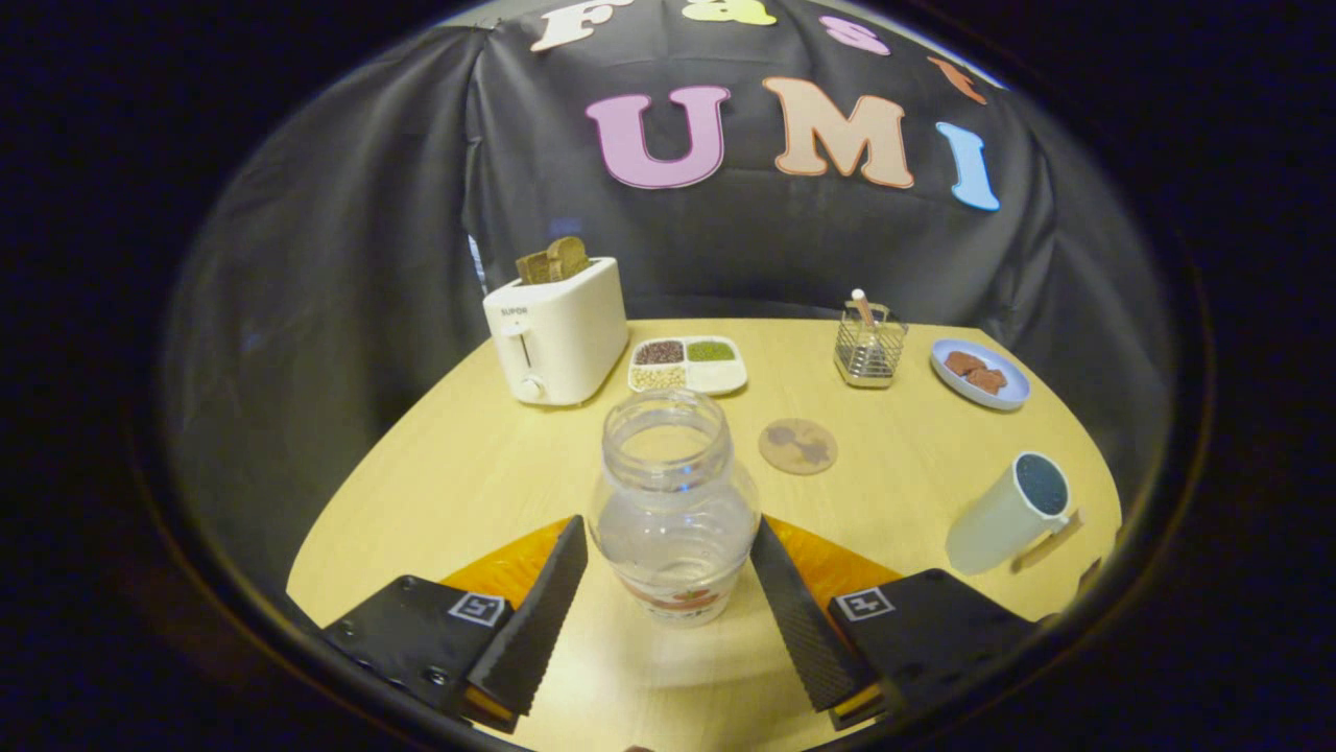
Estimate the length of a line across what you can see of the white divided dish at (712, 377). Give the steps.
True span ≈ 14.8 cm
Opposite edges: (628, 365), (744, 365)
Span in the image = 744 − 628 = 116 px
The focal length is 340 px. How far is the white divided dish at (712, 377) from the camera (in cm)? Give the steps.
Distance from the camera = focal length × true span / span in the image = 340 × 14.8 / 116 = 43.4 cm
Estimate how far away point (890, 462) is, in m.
0.295
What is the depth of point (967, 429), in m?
0.321
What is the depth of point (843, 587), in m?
0.079
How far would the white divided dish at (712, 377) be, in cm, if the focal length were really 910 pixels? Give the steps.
Distance from the camera = focal length × true span / span in the image = 910 × 14.8 / 116 = 116.1 cm
